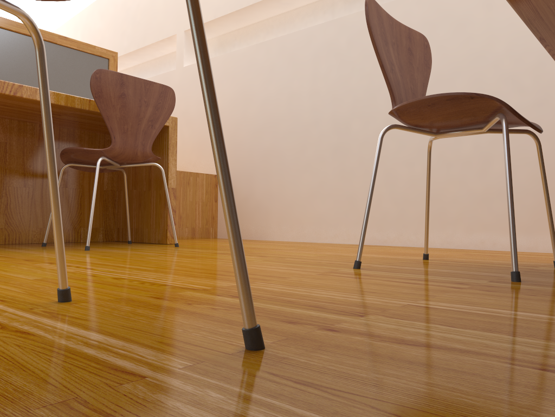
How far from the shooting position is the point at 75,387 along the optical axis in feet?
1.06

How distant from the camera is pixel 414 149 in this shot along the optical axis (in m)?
2.28

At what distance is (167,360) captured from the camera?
1.28 feet

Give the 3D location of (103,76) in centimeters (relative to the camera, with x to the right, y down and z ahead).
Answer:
(-66, -50, 182)

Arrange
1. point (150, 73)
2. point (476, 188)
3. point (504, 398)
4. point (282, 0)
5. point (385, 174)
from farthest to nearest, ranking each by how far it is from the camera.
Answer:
point (150, 73)
point (282, 0)
point (385, 174)
point (476, 188)
point (504, 398)

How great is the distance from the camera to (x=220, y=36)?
351 cm

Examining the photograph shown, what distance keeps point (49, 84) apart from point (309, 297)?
2117 millimetres

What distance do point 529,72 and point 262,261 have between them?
55.8 inches

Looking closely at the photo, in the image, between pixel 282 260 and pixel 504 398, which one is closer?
pixel 504 398

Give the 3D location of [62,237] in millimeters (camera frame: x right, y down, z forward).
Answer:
(-290, 38, 647)

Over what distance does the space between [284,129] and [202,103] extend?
770 mm

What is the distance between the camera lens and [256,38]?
3.28 meters

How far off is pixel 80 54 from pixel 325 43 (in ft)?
4.22

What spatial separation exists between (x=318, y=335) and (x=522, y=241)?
1.77 m

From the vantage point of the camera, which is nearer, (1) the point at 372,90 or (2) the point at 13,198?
(2) the point at 13,198

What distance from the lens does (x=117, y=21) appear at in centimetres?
401

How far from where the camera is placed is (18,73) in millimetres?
2227

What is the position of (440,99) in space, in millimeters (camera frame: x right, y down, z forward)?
(363, -244, 1072)

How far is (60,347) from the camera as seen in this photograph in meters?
0.42

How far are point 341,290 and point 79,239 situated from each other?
1.94 m

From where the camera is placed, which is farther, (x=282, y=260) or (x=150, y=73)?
(x=150, y=73)

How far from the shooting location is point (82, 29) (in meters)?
4.40

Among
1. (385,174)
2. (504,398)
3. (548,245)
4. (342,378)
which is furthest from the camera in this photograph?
(385,174)
